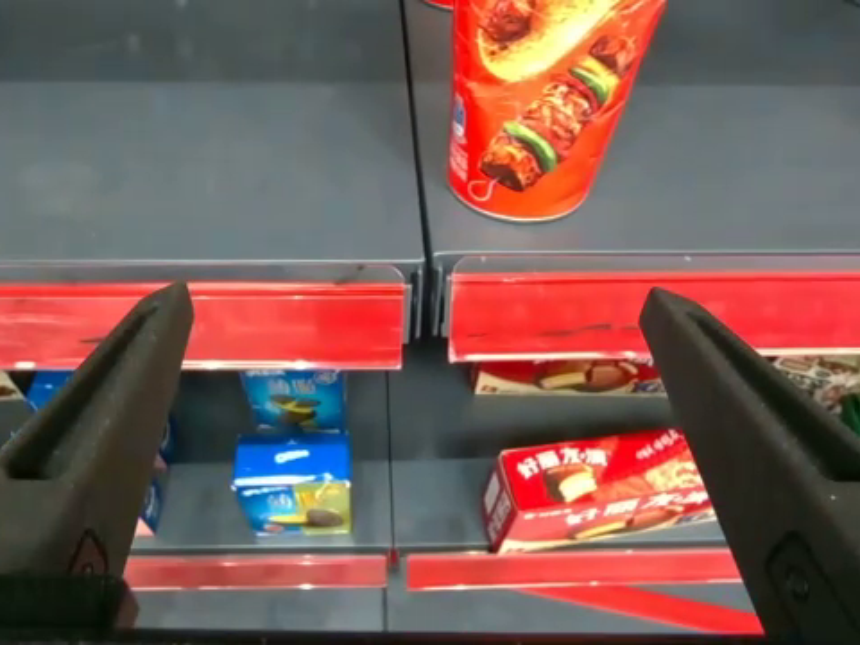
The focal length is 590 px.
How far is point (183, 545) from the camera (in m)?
0.55
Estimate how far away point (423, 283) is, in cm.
24.8
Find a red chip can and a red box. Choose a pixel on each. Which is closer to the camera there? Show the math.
Red chip can: pixel (547, 52), depth ≈ 20.0 cm
Red box: pixel (574, 491), depth ≈ 49.2 cm
Comparison: 20.0 < 49.2
Answer: red chip can
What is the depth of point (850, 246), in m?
0.25
